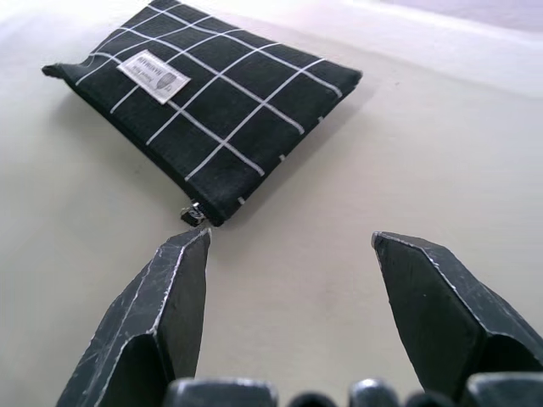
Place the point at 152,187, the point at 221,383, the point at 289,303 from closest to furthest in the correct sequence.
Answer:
the point at 221,383 → the point at 289,303 → the point at 152,187

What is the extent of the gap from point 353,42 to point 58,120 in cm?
22.7

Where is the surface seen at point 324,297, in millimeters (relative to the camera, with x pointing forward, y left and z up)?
(146, -25, -41)

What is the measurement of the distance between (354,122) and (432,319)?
5.93 inches

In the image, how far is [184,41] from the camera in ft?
0.827

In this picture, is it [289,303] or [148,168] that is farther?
[148,168]

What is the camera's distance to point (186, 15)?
27.7cm

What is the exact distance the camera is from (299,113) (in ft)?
0.651

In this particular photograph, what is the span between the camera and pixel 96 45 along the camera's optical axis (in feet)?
0.986

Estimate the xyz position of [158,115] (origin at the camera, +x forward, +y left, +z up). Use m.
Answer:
(0.219, 0.072, 0.058)

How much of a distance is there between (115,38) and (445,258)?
30.0 cm

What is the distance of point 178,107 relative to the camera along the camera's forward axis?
0.217m

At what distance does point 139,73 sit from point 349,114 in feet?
0.497

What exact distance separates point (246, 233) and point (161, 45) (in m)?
0.173

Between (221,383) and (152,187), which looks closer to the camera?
(221,383)

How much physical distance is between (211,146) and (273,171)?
0.040m

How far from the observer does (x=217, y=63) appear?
0.751 ft

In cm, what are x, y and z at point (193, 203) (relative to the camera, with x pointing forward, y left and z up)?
(19.1, 4.2, 0.0)

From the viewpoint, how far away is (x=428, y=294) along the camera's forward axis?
0.071 meters

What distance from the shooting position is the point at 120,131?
22.6cm

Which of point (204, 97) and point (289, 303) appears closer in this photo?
point (289, 303)

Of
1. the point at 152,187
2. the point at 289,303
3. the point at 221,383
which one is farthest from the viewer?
the point at 152,187

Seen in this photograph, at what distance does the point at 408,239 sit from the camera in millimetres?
87
